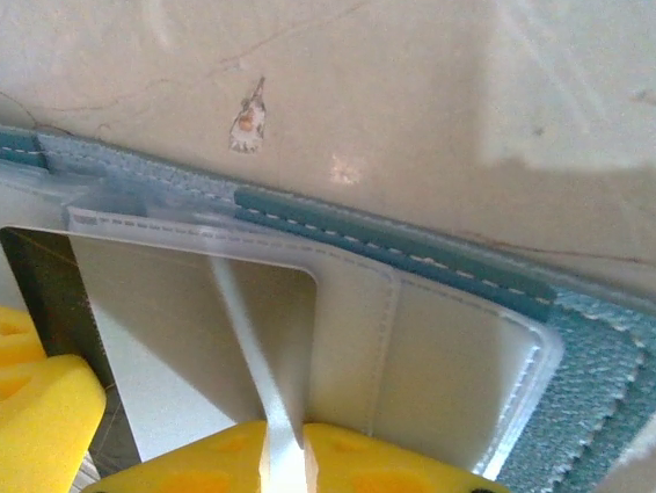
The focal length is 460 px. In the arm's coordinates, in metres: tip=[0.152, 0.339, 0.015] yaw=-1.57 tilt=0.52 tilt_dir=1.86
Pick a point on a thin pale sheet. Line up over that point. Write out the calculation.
Thin pale sheet: pixel (246, 340)
Going straight down, the gripper lands at: (288, 443)
Gap right in the image: about -0.007 m
Gap up in the image: about 0.028 m
Image right, in the arm's axes = (cos(yaw), sin(yaw)) = (cos(-1.57), sin(-1.57)) = (0.001, -1.000)
Image up, in the arm's axes = (-sin(yaw), cos(yaw)) = (1.000, 0.001)
Move = gap right * image right + gap up * image up = -0.007 * (0.001, -1.000) + 0.028 * (1.000, 0.001) = (0.028, 0.007) m
Goal = tip + move = (0.152, 0.339) + (0.028, 0.007) = (0.180, 0.346) m
Length of the move = sqrt(0.028^2 + 0.007^2) = 0.029 m
Lined up to begin with (within 0.02 m)? 0.029 >= 0.02, so no
